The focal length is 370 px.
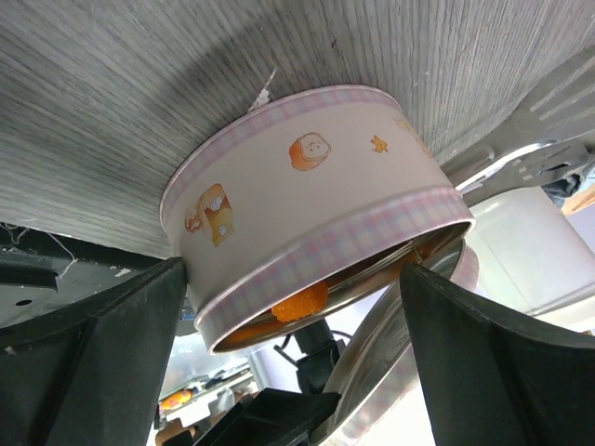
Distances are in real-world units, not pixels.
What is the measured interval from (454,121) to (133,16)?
0.187 meters

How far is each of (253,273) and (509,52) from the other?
0.163m

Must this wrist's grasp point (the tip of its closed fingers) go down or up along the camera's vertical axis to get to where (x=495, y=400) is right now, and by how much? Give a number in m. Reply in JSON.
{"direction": "down", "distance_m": 0.022}

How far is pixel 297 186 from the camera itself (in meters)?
0.118

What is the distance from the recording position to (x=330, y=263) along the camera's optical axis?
0.110 m

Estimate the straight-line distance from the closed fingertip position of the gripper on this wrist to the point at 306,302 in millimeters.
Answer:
47

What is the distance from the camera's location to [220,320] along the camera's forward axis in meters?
0.125

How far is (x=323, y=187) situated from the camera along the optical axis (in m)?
0.117

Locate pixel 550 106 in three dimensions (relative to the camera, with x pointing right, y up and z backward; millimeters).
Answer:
(150, 70, -214)

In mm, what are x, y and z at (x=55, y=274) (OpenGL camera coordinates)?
(-116, -24, -173)

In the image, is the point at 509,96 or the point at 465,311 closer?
the point at 465,311

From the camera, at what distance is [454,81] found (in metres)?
0.175

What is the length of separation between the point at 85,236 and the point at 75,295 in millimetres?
66

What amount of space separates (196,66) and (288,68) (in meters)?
0.032

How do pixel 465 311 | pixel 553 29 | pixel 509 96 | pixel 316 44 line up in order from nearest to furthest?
pixel 465 311
pixel 316 44
pixel 553 29
pixel 509 96

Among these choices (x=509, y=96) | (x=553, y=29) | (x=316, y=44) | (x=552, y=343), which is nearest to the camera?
(x=552, y=343)

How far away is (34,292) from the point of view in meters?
0.167

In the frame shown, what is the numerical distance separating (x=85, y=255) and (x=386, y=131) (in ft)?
0.489

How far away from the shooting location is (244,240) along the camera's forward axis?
0.393 ft

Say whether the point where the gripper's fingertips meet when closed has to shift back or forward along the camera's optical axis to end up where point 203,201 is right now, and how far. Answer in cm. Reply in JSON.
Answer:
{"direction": "back", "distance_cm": 1.8}

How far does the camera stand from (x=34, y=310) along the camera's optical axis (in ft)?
0.617

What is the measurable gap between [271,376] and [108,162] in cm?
91.8

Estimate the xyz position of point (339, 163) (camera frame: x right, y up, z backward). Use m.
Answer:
(0.014, 0.020, -0.120)

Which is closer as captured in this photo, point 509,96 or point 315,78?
point 315,78

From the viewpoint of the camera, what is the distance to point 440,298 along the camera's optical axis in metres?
0.109

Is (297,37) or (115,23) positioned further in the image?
(297,37)

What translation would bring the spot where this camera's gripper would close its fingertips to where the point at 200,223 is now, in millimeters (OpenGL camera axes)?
(-33, 17, 17)
